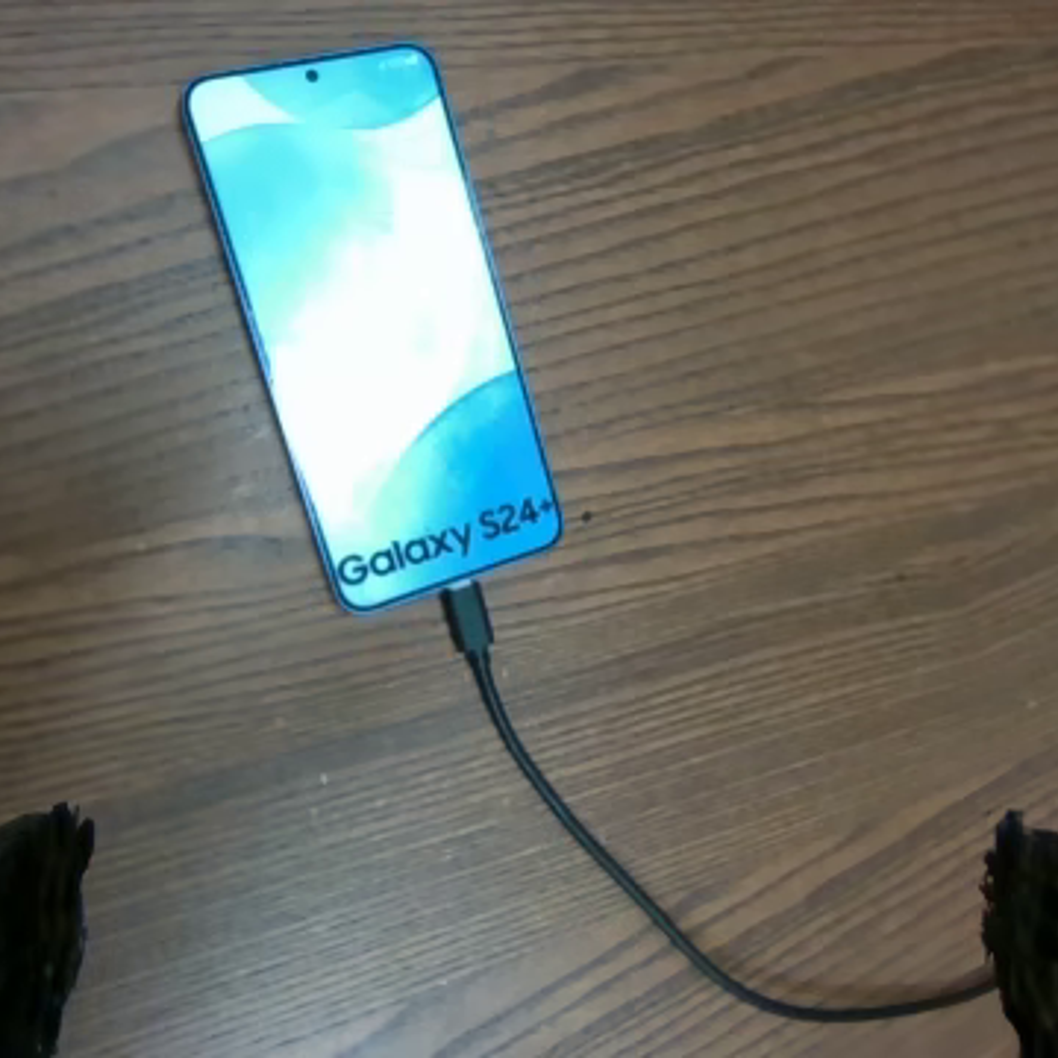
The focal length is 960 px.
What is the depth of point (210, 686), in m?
0.280
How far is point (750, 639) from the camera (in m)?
0.344
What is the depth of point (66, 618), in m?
0.265
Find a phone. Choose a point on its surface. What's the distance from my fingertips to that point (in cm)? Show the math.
Where the fingertips would meet: pixel (533, 869), depth ≈ 9.5 cm
Phone: pixel (327, 148), depth ≈ 27.4 cm
Forward = object depth - fingertip depth = 27.4 - 9.5 = 17.9 cm
Right of the fingertips ≈ -6.1 cm
Down from the fingertips ≈ -14.4 cm
Straight-line distance = √(forward² + right² + down²) = √(17.9² + (-6.1)² + (-14.4)²) = 23.8 cm
